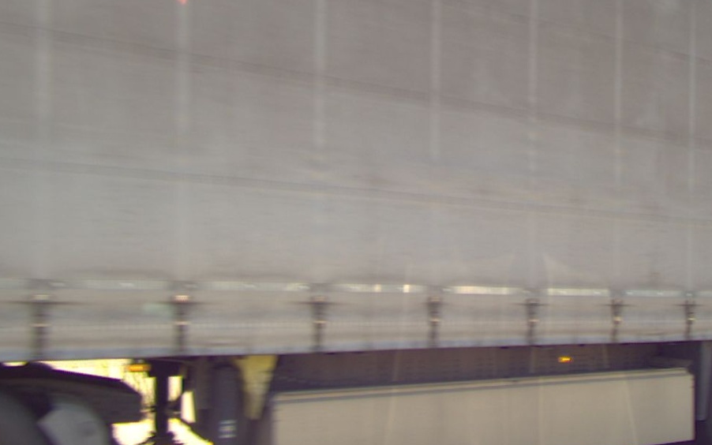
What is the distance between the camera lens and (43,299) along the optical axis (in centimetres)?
392

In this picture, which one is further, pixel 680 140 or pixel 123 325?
pixel 680 140

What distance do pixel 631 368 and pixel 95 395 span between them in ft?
12.6

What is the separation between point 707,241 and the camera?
6023 millimetres

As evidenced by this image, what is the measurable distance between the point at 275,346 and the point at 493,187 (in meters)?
1.79

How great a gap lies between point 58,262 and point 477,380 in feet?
8.74

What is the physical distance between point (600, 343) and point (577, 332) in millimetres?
956

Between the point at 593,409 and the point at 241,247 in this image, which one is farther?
the point at 593,409

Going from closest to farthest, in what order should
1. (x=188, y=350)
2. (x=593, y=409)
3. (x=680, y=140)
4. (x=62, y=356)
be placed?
(x=62, y=356), (x=188, y=350), (x=593, y=409), (x=680, y=140)

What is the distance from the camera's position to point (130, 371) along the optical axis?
4.32 m

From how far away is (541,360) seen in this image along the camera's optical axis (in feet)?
19.5

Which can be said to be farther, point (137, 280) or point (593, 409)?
point (593, 409)

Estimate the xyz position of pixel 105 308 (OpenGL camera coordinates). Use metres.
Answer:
(-1.25, -0.42, -4.04)

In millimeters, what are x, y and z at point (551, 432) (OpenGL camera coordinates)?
(1387, -1429, -5316)

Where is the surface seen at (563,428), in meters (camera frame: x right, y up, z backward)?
(1.48, -1.41, -5.37)

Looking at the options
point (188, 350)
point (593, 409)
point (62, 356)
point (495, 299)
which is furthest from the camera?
point (593, 409)

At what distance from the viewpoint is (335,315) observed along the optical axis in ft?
15.0

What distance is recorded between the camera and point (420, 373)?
215 inches

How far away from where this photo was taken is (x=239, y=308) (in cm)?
436

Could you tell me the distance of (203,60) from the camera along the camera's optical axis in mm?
4359

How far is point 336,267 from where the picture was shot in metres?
4.61

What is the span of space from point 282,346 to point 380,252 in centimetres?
80

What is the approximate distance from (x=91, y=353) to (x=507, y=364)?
3.12 meters
